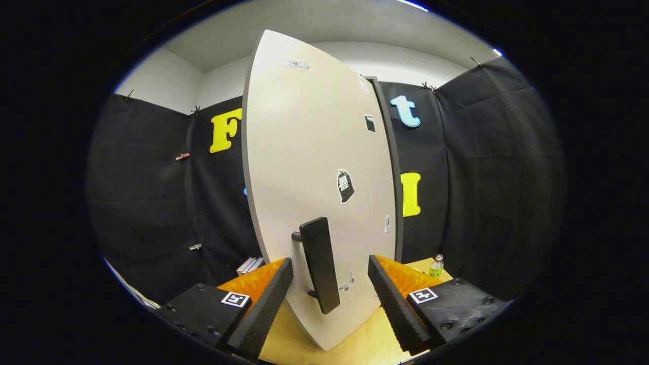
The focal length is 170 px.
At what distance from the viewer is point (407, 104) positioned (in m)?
0.827

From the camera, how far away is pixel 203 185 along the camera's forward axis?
0.754 metres

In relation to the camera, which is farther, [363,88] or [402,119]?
[402,119]

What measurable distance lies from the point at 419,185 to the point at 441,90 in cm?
79.8

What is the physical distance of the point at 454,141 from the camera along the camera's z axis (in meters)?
0.778

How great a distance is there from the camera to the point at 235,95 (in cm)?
77.9

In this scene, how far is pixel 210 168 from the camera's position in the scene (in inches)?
30.22

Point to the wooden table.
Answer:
(355, 344)

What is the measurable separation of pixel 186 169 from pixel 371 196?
40.88 inches

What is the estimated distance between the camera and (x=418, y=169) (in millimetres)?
874

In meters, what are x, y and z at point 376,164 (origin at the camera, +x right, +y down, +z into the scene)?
(0.095, -0.055, 0.312)

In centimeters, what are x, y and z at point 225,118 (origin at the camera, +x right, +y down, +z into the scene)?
(-60.6, -47.4, 75.5)

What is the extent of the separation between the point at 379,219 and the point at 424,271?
0.709 meters

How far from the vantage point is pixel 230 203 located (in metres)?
0.778

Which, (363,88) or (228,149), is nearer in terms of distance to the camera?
(363,88)

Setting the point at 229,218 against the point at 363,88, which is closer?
the point at 363,88

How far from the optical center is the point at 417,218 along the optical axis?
908 mm

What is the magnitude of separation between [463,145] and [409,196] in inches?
20.23
